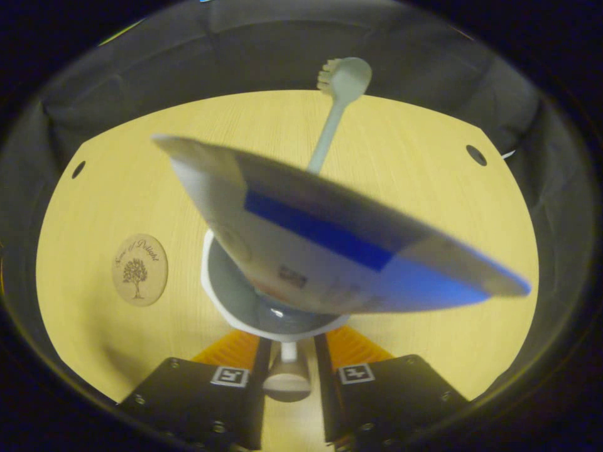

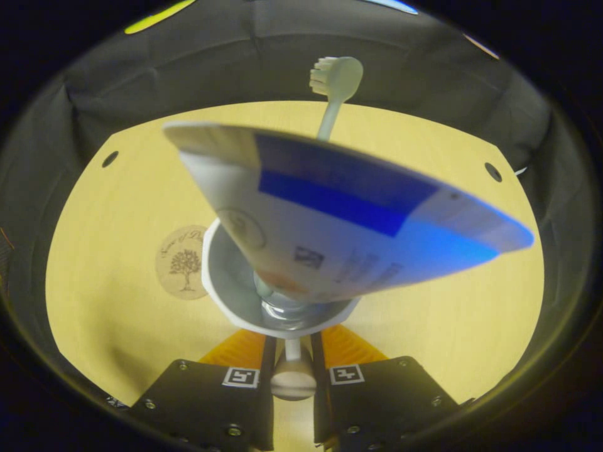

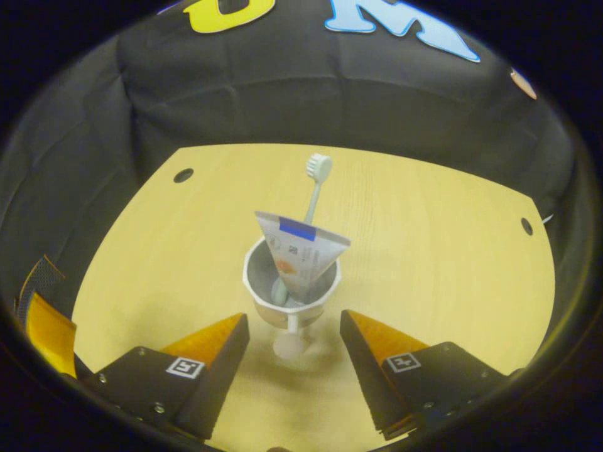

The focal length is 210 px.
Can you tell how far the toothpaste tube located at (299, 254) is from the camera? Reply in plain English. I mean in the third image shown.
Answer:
Looking through the camera, the toothpaste tube located at (299, 254) is about 10.9 cm away.
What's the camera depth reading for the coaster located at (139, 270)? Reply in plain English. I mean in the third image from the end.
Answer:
From the lens, the coaster located at (139, 270) is about 16.0 cm away.
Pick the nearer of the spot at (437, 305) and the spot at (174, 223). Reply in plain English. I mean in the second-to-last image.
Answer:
Between the spot at (437, 305) and the spot at (174, 223), the lens is nearest to the spot at (437, 305).
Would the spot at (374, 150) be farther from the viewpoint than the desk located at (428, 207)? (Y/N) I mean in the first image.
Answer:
Y
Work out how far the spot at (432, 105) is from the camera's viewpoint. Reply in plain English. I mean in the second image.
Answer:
Along the camera's viewing axis, the spot at (432, 105) is 32.5 cm out.
